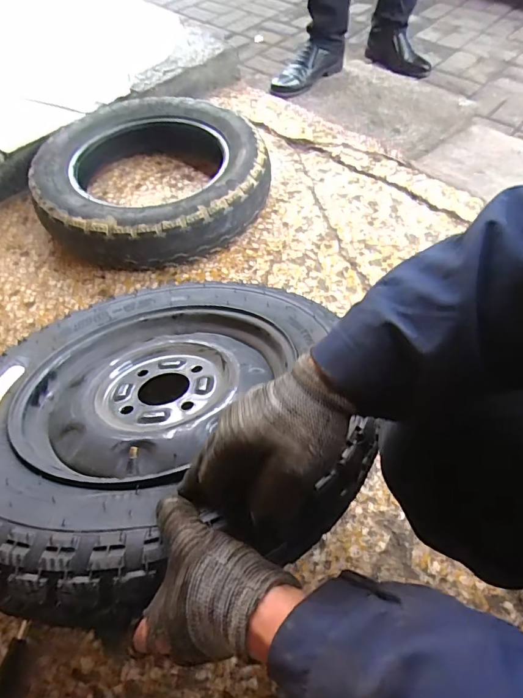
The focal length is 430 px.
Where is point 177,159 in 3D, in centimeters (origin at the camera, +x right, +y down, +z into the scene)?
(-20.2, -45.6, 103.2)

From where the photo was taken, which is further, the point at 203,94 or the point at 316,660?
the point at 203,94

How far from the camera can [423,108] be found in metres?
1.297

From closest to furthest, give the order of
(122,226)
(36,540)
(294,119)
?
(36,540)
(122,226)
(294,119)

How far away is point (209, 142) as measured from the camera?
0.975 m

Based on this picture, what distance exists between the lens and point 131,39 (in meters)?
1.343

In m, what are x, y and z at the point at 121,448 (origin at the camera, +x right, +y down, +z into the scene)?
(-0.139, 0.099, 0.426)

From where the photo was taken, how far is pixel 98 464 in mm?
428

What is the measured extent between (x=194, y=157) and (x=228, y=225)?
1.093 ft

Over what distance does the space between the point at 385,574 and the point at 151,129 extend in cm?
96.6

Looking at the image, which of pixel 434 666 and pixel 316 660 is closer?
pixel 434 666

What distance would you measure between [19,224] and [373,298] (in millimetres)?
903

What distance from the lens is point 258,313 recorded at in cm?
60.1

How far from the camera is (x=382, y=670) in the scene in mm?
207

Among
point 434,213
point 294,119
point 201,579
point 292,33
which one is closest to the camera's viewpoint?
point 201,579

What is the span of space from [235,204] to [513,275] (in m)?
0.631

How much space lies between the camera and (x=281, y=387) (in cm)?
28.4

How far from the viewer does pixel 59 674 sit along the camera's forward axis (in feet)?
1.565

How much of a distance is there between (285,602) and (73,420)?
324 millimetres

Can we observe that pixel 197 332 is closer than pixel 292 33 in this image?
Yes

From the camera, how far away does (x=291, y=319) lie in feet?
1.864

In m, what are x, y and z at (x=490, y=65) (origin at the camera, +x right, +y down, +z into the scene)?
(0.925, -1.144, 1.726)

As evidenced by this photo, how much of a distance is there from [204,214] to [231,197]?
0.063 m
